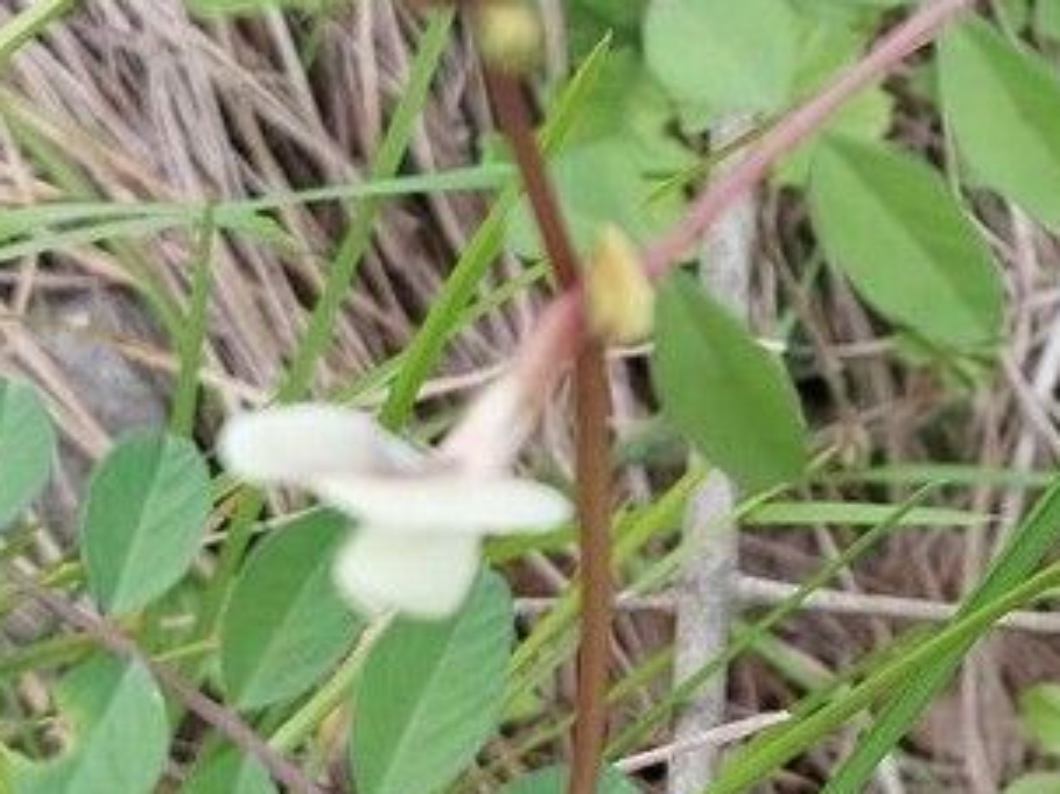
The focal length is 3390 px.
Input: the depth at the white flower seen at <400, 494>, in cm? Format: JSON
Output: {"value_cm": 14}
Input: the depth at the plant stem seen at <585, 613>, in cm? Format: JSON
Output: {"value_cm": 18}
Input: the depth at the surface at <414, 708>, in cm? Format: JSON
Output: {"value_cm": 20}
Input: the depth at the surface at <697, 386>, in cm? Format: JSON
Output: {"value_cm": 19}
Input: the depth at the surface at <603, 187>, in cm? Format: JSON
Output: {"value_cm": 20}
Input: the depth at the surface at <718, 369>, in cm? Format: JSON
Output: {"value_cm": 19}
